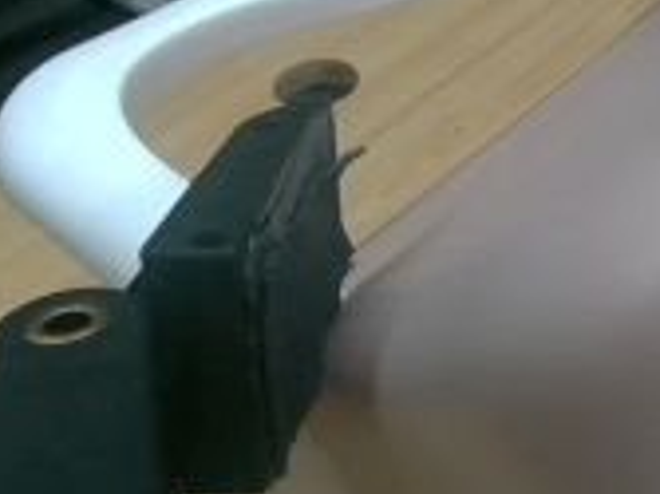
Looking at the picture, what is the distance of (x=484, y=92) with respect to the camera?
47.6 cm

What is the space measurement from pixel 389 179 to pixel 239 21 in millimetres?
298

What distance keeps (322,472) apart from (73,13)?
1.978m

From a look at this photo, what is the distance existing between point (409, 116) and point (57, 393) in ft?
1.354

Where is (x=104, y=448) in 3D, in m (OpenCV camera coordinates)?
(-0.015, 0.014, 0.066)

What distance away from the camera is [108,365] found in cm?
7.6

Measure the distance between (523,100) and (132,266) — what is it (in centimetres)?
38.8

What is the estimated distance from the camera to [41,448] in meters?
0.067

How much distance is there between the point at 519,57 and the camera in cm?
49.4

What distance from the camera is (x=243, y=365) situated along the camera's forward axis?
8.2cm

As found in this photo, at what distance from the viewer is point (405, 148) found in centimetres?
45.3

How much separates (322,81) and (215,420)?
442 millimetres

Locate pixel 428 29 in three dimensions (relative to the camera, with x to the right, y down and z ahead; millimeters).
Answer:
(62, -136, 529)

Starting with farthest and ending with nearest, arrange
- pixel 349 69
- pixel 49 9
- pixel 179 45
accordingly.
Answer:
pixel 49 9, pixel 349 69, pixel 179 45

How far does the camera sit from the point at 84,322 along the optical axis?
0.274 feet

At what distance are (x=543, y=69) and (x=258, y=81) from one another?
0.168 meters

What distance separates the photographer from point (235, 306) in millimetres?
81

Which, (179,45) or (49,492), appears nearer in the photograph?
(49,492)

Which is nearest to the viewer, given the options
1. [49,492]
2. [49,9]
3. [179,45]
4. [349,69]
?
[49,492]

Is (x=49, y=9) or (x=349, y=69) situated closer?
(x=349, y=69)

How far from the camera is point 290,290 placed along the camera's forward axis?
3.43 inches

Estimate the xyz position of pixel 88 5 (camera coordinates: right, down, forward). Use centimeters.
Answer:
(-50.2, -52.0, 193.7)
